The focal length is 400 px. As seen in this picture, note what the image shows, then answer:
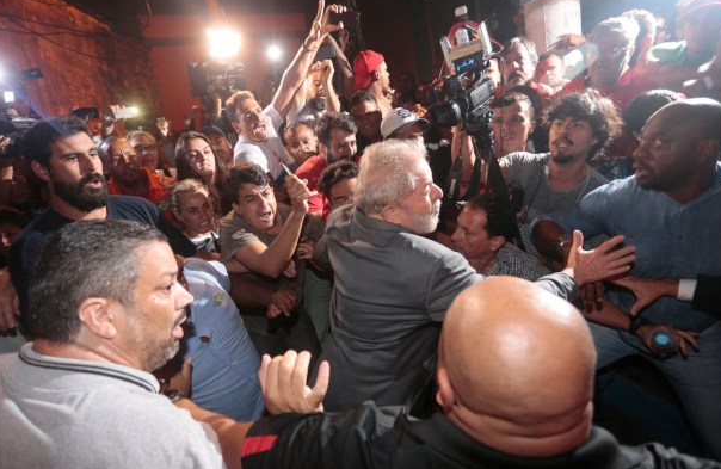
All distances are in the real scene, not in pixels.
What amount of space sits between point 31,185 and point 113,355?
4420 millimetres

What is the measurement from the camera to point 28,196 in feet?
14.5

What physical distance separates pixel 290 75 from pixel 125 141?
1.91 meters

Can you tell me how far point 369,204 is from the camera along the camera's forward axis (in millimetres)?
2092

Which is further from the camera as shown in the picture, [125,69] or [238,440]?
[125,69]

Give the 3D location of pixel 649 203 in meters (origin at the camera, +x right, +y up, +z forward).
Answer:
(1.64, 0.18, 2.27)

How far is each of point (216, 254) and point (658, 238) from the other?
2.94m

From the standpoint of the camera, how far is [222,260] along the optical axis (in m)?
2.93

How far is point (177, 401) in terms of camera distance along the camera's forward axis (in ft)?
4.78

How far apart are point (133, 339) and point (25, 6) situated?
1359 centimetres

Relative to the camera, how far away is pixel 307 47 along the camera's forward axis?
175 inches

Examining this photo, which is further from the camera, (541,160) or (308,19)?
(308,19)

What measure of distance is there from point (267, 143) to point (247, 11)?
654 inches

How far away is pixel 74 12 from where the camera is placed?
1270 cm

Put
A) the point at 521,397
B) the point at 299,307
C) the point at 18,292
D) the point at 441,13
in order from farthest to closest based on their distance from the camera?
the point at 441,13 > the point at 299,307 > the point at 18,292 > the point at 521,397

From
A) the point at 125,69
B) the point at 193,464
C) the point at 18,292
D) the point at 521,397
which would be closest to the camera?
the point at 521,397

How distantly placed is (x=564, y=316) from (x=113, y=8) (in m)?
20.0

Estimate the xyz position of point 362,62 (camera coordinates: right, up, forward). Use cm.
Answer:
(2, 234, 539)

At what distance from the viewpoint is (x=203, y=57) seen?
18.1m

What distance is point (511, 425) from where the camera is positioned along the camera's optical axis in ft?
2.83

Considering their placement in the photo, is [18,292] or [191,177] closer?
[18,292]

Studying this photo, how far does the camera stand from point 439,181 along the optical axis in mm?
3831

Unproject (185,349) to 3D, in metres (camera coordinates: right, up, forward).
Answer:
(-0.88, -0.58, 1.99)
